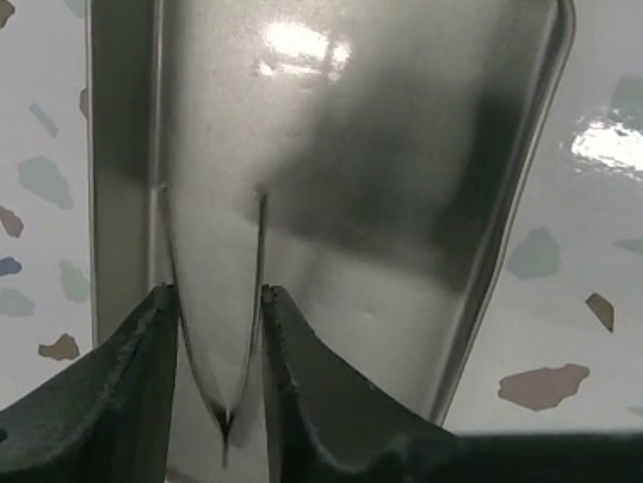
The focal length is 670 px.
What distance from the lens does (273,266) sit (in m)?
0.177

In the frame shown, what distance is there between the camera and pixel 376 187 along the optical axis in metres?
0.157

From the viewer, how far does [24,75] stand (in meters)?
0.169

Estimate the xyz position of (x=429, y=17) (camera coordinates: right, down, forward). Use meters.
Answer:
(0.022, -0.046, 0.135)

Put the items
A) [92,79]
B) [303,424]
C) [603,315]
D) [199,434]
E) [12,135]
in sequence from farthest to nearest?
[199,434], [12,135], [603,315], [92,79], [303,424]

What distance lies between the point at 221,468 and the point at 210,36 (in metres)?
0.145

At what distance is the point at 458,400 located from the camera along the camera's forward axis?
18.3cm

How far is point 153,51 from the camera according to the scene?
15.3 centimetres

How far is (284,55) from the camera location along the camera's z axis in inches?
5.78

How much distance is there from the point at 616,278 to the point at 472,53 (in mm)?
60

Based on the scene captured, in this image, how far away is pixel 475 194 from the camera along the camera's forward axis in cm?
15.1

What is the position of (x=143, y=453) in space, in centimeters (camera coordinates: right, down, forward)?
(-2.7, 3.1, 9.9)

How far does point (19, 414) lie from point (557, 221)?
4.55 inches

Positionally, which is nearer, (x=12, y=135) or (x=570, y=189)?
(x=570, y=189)

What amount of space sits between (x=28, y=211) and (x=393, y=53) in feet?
0.396

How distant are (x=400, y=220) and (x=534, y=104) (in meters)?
0.040

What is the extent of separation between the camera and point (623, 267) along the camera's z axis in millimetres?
151

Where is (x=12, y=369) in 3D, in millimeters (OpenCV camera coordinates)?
(-112, 47, 234)

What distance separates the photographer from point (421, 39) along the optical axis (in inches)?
5.41

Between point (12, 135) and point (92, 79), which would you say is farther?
point (12, 135)

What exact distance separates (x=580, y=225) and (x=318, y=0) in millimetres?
74

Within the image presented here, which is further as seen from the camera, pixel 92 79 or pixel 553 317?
pixel 553 317

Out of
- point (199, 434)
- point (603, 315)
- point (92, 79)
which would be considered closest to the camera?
point (92, 79)
